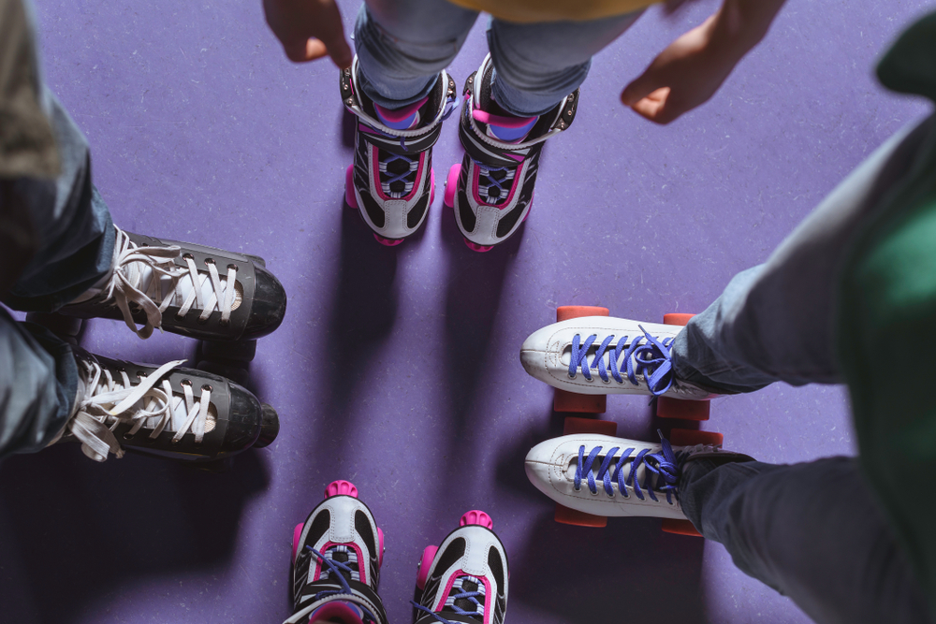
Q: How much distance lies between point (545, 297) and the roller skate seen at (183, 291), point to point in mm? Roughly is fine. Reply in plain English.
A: Measured point to point, point (545, 297) and the roller skate seen at (183, 291) are 443 millimeters apart.
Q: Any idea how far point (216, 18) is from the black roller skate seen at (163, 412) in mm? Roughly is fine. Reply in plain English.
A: Straight-line distance, point (216, 18) to the black roller skate seen at (163, 412): 534 millimeters.
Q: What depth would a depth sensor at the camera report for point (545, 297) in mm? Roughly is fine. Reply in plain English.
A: The camera depth at point (545, 297) is 869 millimeters.
